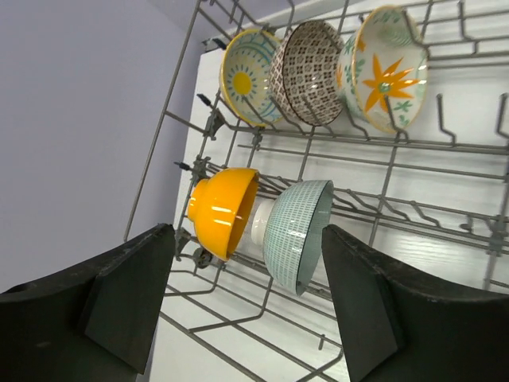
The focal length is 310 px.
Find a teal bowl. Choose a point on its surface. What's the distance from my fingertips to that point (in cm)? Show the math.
Where the fingertips would meet: pixel (244, 229), depth ≈ 14.9 cm
Teal bowl: pixel (299, 216), depth ≈ 25.5 cm
Ahead = object depth - fingertip depth = 25.5 - 14.9 = 10.6 cm
Right of the fingertips ≈ 4.1 cm
Down from the fingertips ≈ 0.1 cm
Straight-line distance = √(ahead² + right² + down²) = √(10.6² + 4.1² + 0.1²) = 11.4 cm
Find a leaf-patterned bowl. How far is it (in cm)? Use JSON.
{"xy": [250, 52], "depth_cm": 41.9}
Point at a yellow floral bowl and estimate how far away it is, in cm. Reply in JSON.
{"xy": [380, 64], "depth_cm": 35.1}
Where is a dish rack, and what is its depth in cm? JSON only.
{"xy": [478, 52], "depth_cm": 33.0}
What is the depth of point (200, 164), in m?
0.451
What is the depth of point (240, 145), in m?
0.474
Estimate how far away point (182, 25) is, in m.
0.606
